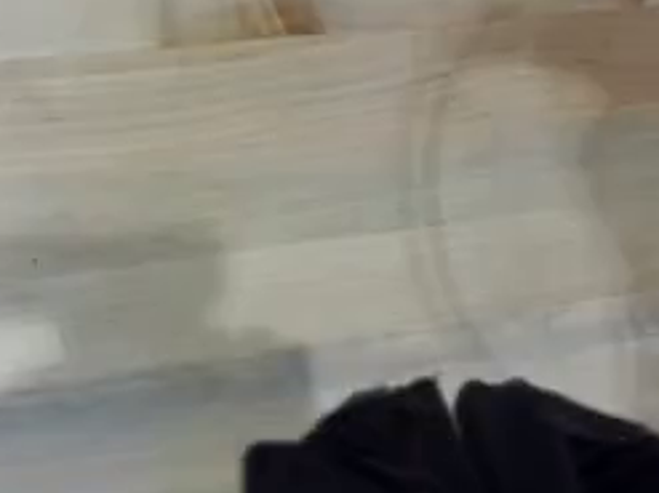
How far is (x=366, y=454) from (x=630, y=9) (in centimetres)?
38.6

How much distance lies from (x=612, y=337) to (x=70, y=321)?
0.850 feet

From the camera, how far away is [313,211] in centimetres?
44.1

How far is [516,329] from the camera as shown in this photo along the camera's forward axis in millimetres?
469

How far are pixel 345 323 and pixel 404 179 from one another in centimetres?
7.1

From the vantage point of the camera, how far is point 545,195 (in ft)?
1.566

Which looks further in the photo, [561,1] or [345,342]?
[561,1]

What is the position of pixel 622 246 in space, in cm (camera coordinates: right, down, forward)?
(14.0, 0.1, 48.9)

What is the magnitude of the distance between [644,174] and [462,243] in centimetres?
10.1

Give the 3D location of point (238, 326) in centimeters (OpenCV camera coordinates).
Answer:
(-4.0, 3.6, 42.7)

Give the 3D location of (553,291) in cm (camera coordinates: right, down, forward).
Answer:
(10.5, 2.2, 47.6)

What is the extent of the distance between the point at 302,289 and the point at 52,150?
0.410 feet

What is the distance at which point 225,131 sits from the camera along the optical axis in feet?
1.411

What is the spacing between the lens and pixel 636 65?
0.496 meters

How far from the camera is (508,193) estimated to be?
0.471 metres

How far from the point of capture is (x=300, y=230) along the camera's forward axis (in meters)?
0.438

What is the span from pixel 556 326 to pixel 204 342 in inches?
6.74

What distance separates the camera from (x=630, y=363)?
487 mm

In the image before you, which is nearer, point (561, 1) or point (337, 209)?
point (337, 209)

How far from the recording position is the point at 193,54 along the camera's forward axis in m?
0.428
